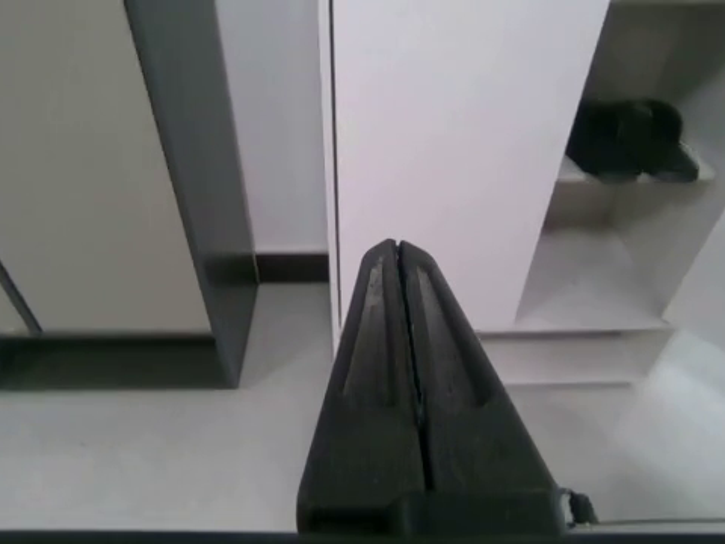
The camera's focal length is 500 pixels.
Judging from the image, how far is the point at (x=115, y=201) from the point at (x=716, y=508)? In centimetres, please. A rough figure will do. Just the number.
82
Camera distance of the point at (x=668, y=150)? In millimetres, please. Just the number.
609
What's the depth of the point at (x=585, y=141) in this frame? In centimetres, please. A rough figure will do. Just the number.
62
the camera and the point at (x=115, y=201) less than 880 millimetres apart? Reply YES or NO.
YES
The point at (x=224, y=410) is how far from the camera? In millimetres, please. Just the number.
731
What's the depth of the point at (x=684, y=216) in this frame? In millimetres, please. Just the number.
634
